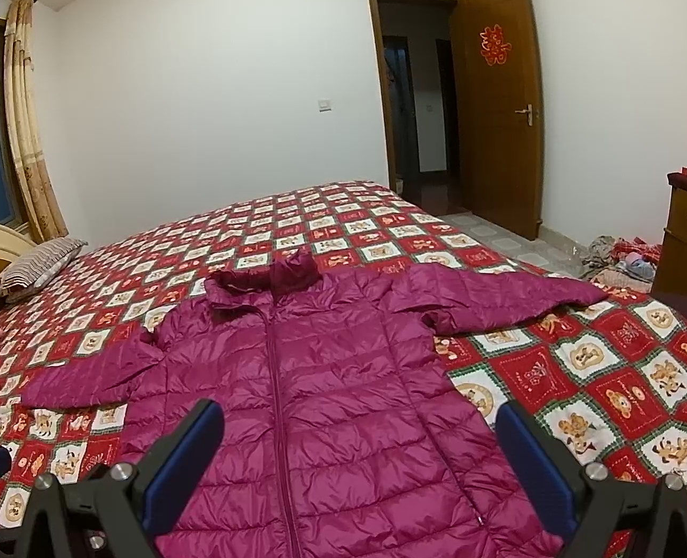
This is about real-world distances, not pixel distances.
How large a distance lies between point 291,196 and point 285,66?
1199 mm

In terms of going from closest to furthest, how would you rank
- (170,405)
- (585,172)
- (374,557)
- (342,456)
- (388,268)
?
1. (374,557)
2. (342,456)
3. (170,405)
4. (388,268)
5. (585,172)

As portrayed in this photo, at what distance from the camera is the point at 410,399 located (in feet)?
1.035

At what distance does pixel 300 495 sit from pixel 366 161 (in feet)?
7.467

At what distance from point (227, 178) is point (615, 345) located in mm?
2155

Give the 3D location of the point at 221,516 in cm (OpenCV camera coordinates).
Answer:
(-10.5, 19.3, 20.6)

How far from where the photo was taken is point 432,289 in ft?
1.593

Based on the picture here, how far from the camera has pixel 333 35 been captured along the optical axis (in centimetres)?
183.9

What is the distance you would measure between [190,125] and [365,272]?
1890 mm

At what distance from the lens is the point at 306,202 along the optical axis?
3.914ft

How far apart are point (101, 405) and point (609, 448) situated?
25.38 inches

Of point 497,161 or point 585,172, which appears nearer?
point 585,172

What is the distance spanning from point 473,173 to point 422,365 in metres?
2.682

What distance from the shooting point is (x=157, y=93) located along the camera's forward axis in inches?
64.26

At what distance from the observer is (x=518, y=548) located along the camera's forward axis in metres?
0.164

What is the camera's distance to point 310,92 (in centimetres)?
196.2

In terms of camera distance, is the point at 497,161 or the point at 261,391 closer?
the point at 261,391

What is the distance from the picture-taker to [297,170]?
83.98 inches

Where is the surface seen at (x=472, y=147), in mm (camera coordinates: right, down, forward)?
(1079, -1156, 2507)

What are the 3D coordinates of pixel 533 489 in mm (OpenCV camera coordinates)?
(60, 65, 75)

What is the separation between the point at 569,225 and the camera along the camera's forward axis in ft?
5.887

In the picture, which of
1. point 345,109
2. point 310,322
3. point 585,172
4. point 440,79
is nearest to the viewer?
point 310,322
